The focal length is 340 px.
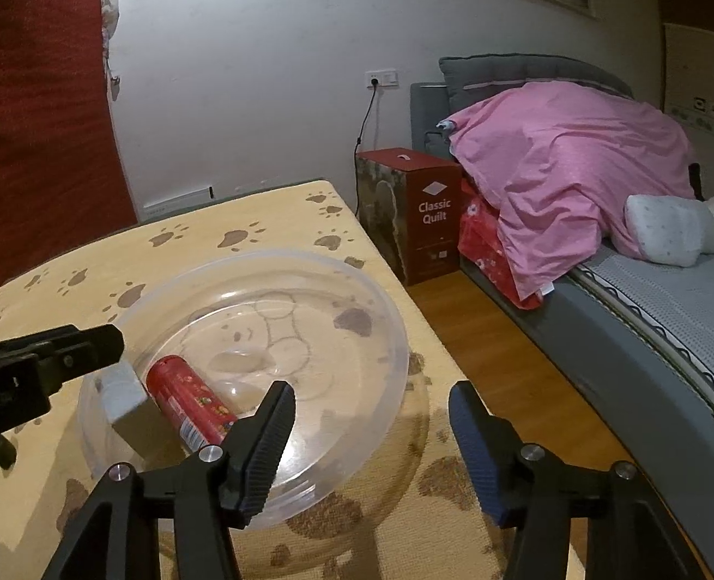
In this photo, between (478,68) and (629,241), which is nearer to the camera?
(629,241)

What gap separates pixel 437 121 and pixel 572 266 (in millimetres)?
1076

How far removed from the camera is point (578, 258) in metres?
0.86

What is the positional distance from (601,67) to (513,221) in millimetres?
2024

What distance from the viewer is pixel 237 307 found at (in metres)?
0.28

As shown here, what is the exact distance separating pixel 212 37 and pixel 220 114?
41.9 cm

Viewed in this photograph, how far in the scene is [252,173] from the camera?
5.203 ft

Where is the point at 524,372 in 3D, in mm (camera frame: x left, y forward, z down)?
(-566, 1018, 278)

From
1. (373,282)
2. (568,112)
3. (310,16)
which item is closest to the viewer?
(373,282)

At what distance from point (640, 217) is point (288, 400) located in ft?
3.86

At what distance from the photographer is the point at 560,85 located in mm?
1126

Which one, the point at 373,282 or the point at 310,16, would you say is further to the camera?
the point at 310,16

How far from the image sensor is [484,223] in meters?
1.27

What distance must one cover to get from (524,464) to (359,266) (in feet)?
0.85

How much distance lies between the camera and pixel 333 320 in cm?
25.6

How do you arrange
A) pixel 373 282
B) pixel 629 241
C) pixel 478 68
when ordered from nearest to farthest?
pixel 373 282 → pixel 629 241 → pixel 478 68

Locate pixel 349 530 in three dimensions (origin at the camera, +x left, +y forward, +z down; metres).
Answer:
(0.005, 0.131, 0.114)

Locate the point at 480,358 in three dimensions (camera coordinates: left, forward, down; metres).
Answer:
(-0.428, 1.094, 0.238)

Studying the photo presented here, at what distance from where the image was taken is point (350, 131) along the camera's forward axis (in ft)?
5.26

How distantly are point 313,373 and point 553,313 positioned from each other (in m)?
1.01

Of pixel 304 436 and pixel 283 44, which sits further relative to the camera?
pixel 283 44

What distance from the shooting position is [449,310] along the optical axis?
4.310 feet

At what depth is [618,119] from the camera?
3.058ft
